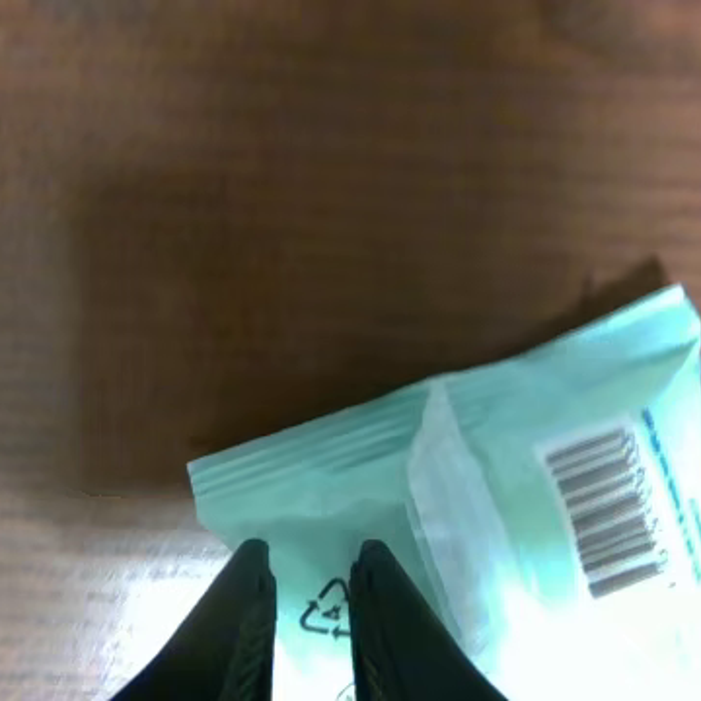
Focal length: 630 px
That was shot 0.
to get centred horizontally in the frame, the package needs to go left.
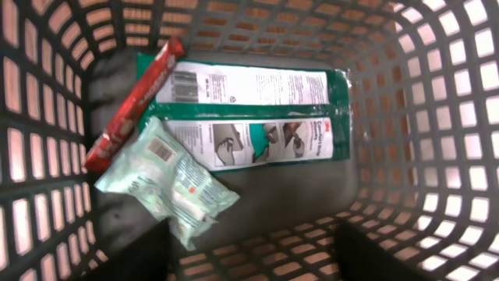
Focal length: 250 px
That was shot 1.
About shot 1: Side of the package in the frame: left.
